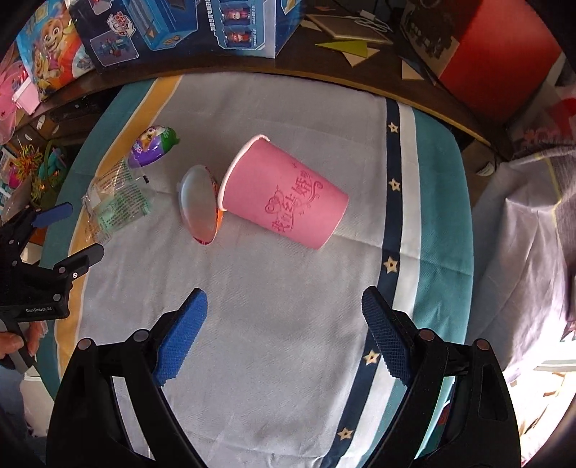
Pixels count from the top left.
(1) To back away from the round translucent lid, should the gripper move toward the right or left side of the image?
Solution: Right.
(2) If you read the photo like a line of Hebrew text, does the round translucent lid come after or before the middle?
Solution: After.
